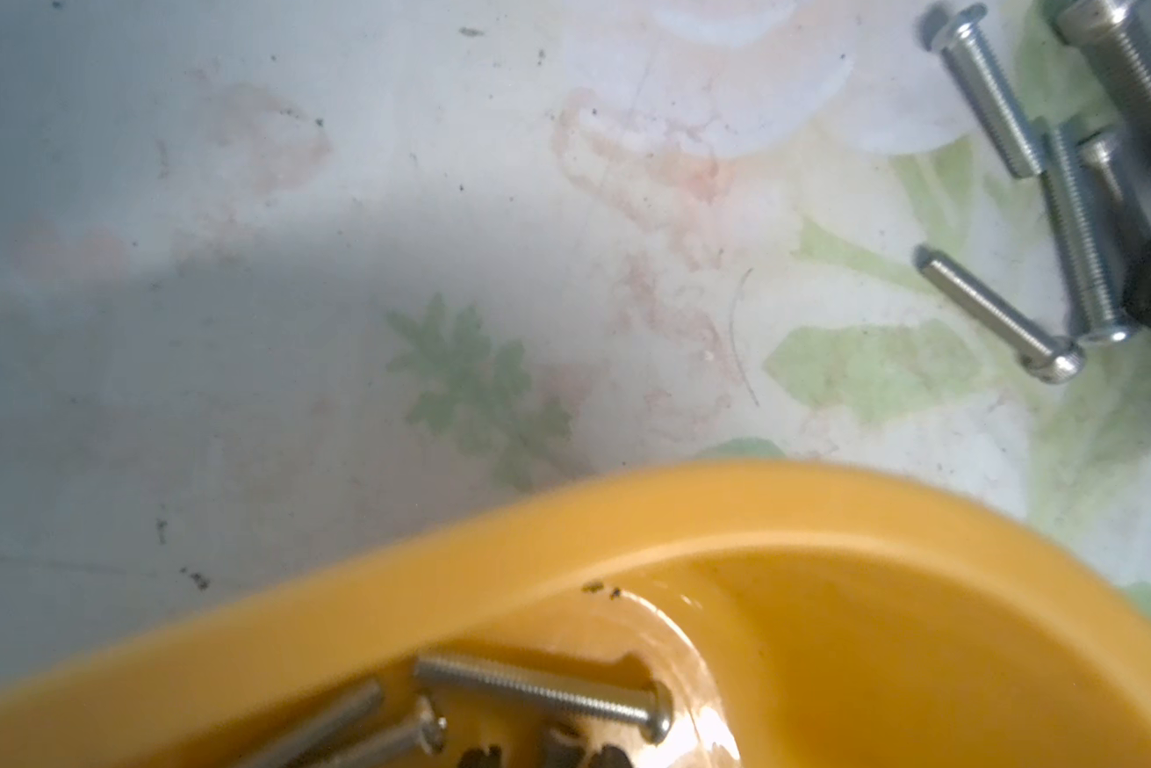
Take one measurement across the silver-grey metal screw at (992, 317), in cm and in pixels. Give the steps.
Real size ≈ 3.8 cm
Edges: (915, 263), (1076, 375)
Size in pixels = √((1076 − 915)² + (375 − 263)²) = 196 px
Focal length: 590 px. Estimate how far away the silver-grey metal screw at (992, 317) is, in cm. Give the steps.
Depth = focal length × real size ÷ size in pixels = 590 × 3.8 ÷ 196 = 11.4 cm
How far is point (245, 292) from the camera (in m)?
0.091
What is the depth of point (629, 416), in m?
0.102
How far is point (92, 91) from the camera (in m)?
0.088
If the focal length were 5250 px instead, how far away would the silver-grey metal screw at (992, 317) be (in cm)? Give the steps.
Depth = focal length × real size ÷ size in pixels = 5250 × 3.8 ÷ 196 = 101.8 cm
